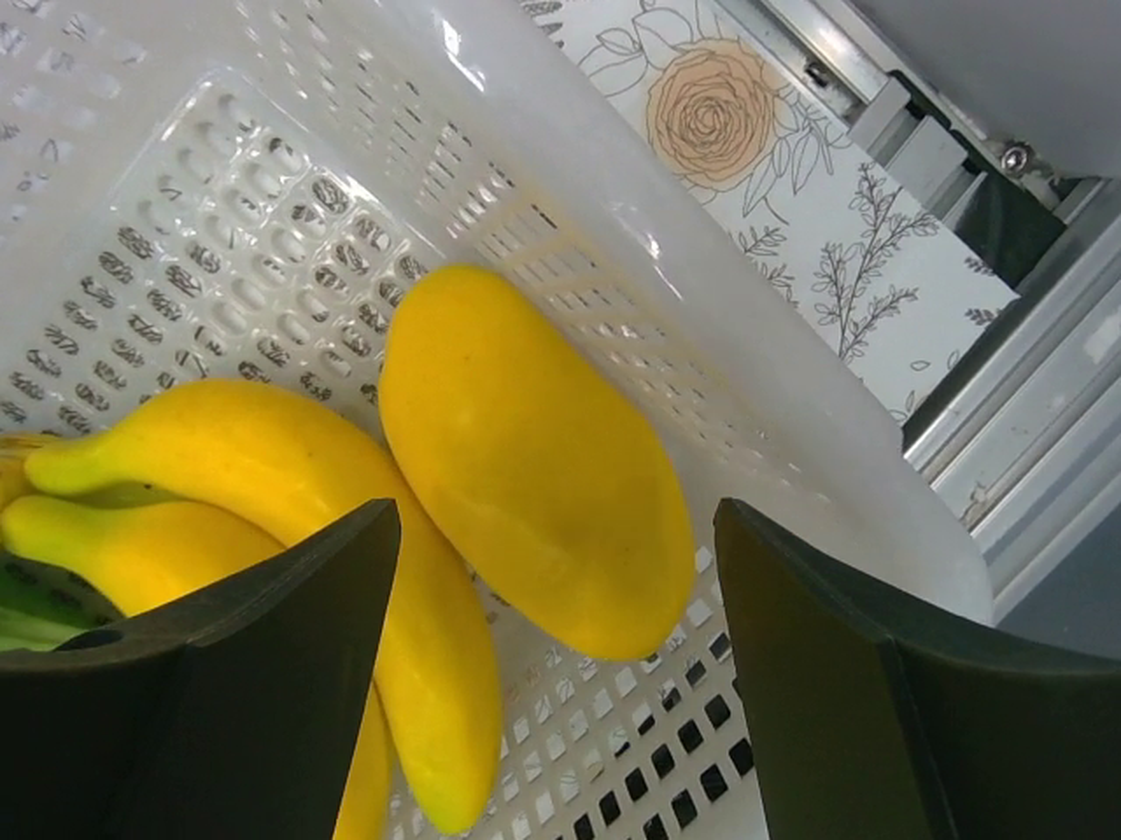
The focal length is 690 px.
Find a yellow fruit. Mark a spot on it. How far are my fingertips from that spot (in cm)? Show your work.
Where the fingertips would meet: pixel (554, 516), depth: about 14.9 cm
Yellow fruit: pixel (538, 471), depth: about 17.1 cm
Ahead = object depth - fingertip depth = 17.1 - 14.9 = 2.2 cm
Right of the fingertips: about -0.4 cm
Down from the fingertips: about -0.8 cm
Straight-line distance = sqrt(ahead^2 + right^2 + down^2) = sqrt(2.2^2 + (-0.4)^2 + (-0.8)^2) = 2.4 cm
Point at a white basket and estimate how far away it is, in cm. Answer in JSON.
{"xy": [235, 175], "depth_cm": 19.5}
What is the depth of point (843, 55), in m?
0.224
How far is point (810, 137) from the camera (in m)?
0.211
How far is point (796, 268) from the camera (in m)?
0.223
